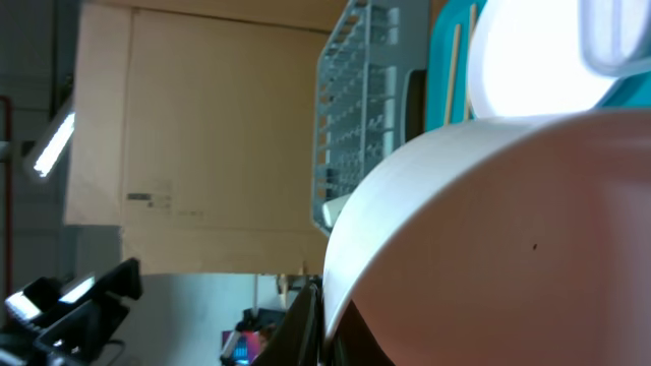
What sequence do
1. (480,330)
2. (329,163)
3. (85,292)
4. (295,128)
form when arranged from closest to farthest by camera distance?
(480,330), (85,292), (329,163), (295,128)

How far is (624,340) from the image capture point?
115mm

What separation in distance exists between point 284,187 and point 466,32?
78.2cm

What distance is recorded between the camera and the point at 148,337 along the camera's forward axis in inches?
140.62

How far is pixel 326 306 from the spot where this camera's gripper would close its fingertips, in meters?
0.019

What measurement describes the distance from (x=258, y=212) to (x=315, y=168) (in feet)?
0.879

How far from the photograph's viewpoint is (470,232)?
0.125 m

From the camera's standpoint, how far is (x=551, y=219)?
12.0 cm

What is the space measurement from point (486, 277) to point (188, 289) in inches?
154.58

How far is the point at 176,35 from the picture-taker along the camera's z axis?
1.036 m

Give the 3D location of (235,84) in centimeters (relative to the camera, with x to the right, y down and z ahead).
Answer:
(-28.2, -31.4, 106.7)

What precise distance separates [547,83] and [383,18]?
0.305 m

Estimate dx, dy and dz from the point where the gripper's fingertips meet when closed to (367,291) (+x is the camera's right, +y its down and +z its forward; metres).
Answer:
(0.017, 0.006, 0.027)

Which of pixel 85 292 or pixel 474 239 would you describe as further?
pixel 85 292

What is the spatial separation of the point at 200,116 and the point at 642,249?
43.57 inches

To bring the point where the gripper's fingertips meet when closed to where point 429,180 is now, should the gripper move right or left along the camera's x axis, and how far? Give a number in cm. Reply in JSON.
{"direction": "right", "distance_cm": 2.4}

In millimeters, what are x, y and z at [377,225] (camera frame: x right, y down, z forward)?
(13, 10, 77)

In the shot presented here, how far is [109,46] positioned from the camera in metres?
1.020

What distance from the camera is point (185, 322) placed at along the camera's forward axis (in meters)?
3.594

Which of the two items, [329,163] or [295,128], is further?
[295,128]

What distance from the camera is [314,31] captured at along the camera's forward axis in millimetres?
1059

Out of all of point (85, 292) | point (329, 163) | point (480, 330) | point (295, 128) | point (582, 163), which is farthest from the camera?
point (295, 128)

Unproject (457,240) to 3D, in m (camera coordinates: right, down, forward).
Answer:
(0.052, 0.022, 0.126)

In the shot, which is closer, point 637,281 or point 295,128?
point 637,281

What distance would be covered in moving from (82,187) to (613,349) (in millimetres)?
1281

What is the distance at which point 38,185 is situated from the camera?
3411 mm

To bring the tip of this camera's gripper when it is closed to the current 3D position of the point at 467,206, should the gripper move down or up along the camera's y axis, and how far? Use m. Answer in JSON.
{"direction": "up", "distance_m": 0.026}
